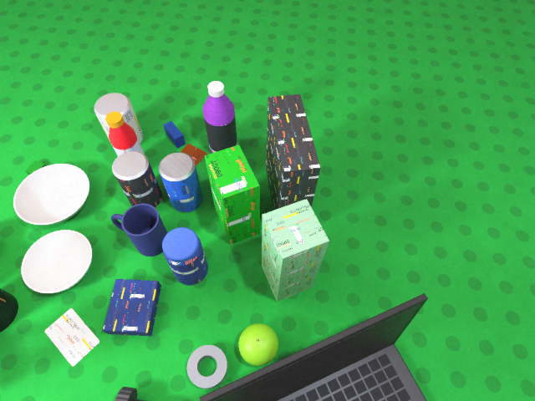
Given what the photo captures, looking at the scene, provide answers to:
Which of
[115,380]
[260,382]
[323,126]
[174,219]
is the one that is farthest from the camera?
[323,126]

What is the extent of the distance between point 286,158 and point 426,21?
0.853 m

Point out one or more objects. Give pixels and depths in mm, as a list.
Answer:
- box [290,152]: 587 mm
- block [174,134]: 841 mm

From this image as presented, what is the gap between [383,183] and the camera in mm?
822

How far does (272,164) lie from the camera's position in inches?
27.51

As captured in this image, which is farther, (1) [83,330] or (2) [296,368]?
(1) [83,330]

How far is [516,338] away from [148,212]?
693 mm

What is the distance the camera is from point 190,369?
604mm

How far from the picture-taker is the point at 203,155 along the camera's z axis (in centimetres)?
85.1

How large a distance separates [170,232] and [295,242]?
0.220m

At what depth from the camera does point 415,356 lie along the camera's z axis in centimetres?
63.9

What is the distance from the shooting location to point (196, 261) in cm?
62.1

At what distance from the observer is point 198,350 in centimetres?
61.9

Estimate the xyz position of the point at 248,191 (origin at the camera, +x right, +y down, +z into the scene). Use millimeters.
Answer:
(-30, -14, 604)

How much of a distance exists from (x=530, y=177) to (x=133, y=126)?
0.883 meters

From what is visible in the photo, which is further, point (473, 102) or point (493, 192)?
point (473, 102)

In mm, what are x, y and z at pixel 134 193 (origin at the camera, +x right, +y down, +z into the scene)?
(-252, -13, 711)

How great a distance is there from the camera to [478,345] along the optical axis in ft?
2.131
